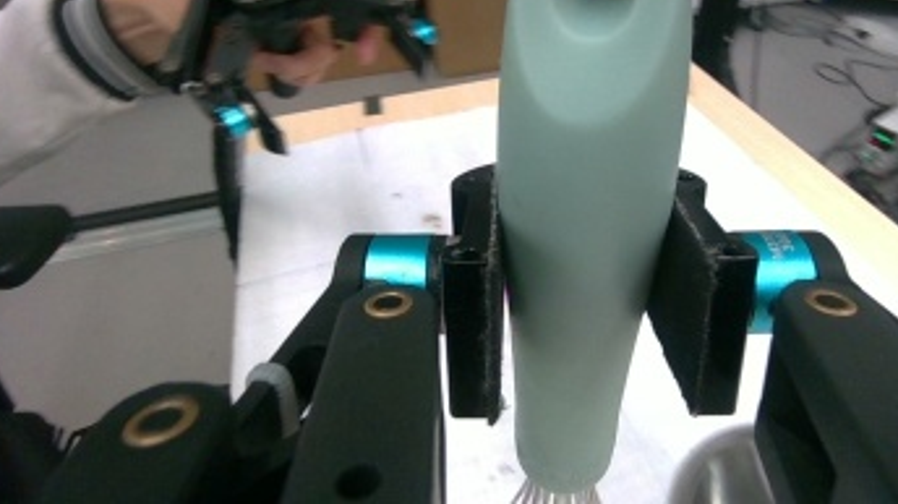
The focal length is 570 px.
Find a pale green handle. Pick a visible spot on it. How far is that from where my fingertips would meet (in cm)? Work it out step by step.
Where the fingertips would meet: at (558, 223), depth ≈ 11.2 cm
Pale green handle: at (596, 48), depth ≈ 6.9 cm
Ahead = object depth - fingertip depth = 6.9 - 11.2 = -4.3 cm
Right of the fingertips ≈ 0.1 cm
Down from the fingertips ≈ -2.4 cm
Total distance = √(ahead² + right² + down²) = √((-4.3)² + 0.1² + (-2.4)²) = 4.9 cm
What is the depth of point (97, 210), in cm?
150.4
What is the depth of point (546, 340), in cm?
9.9
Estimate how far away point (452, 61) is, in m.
2.049
